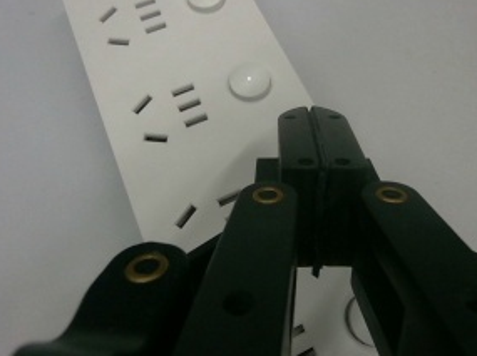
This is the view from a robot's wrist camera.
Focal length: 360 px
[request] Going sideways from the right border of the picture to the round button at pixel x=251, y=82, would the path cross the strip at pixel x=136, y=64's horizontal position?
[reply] no
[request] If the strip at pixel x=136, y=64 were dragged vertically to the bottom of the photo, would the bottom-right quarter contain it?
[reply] no
